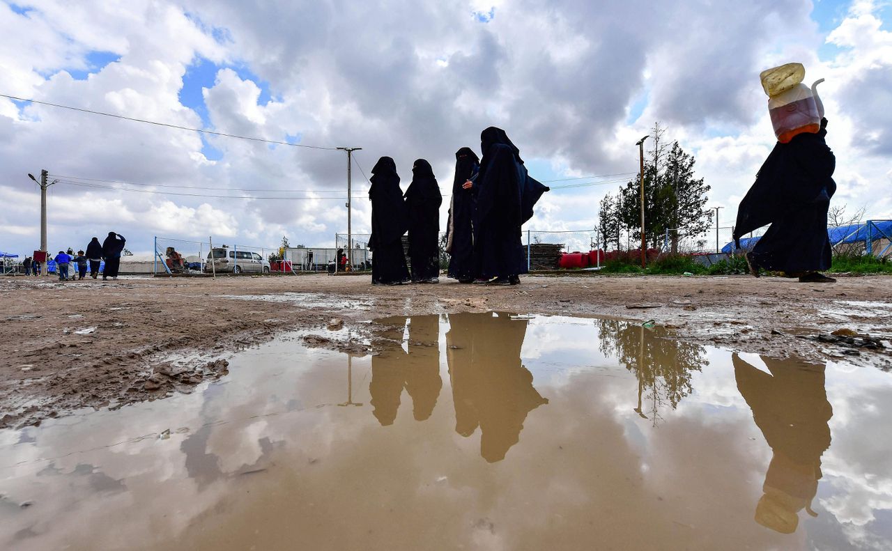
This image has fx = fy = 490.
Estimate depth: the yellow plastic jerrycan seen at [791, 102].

The yellow plastic jerrycan seen at [791, 102] has a depth from the camera of 4.19 m.

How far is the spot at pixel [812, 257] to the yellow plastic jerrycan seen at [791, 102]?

Taking depth into account, the spot at pixel [812, 257] and the yellow plastic jerrycan seen at [791, 102] are 1.41 m apart.

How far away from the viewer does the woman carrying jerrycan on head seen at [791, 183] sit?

The distance between the lens and the woman carrying jerrycan on head seen at [791, 183] is 4.37 m.

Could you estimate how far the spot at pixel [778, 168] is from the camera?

The spot at pixel [778, 168] sits 4.41 m from the camera.

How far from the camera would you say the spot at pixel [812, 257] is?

The distance between the lens and the spot at pixel [812, 257] is 4.48 m.

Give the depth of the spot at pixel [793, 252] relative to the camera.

The picture puts the spot at pixel [793, 252] at a depth of 4.54 m.

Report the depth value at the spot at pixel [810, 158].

The camera sees the spot at pixel [810, 158] at a depth of 4.27 m.

